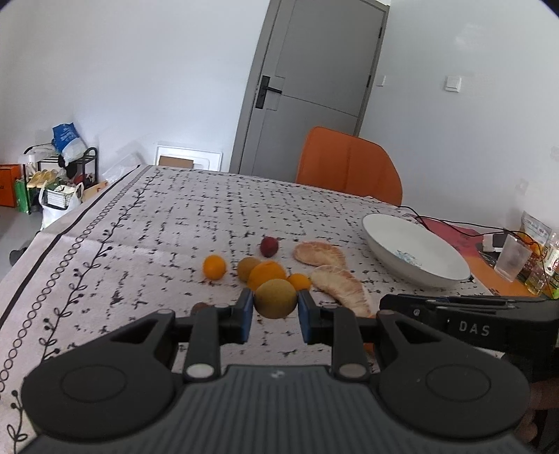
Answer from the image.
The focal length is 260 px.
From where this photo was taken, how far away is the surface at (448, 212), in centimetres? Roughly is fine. Looks like 102 centimetres.
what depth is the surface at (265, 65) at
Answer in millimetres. Looks like 1494 millimetres.
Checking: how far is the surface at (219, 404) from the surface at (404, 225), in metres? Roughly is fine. About 0.49 metres, straight-line.
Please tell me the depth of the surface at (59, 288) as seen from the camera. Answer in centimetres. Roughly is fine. Estimated at 17 centimetres.
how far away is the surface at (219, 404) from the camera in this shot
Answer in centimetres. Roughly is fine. It's about 5 centimetres away.
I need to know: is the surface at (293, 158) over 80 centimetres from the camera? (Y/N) Y
